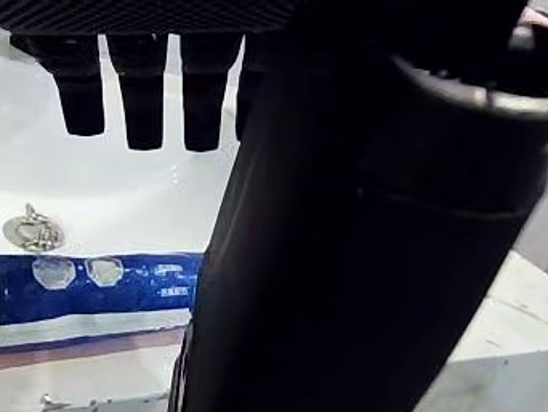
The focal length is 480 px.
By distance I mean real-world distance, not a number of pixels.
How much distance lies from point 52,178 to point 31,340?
1.216 ft

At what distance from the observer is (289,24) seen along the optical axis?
0.209 ft

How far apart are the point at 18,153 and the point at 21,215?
0.068 metres

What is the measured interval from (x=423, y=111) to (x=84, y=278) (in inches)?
6.64

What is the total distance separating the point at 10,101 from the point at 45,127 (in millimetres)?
43

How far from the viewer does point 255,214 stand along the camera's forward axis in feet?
0.218

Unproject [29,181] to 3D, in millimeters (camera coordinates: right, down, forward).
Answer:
(-267, -26, 502)

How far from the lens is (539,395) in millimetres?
411

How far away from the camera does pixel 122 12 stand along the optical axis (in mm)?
68

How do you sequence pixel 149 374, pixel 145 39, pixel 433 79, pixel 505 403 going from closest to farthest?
pixel 433 79
pixel 145 39
pixel 149 374
pixel 505 403

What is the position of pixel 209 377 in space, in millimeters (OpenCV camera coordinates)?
(-11, 27, 78)

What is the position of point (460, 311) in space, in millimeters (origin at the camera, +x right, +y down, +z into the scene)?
(24, 14, 68)

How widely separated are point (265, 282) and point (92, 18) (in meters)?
0.047

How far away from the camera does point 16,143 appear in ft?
1.587

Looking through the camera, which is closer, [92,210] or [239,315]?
[239,315]

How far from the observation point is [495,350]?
34.4cm

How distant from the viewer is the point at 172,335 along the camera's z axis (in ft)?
0.752

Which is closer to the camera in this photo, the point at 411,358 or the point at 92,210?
the point at 411,358

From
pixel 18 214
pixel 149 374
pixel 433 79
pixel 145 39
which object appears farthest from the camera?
pixel 18 214

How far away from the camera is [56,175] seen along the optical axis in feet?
1.697

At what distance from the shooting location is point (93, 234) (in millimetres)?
529

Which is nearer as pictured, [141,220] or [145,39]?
[145,39]
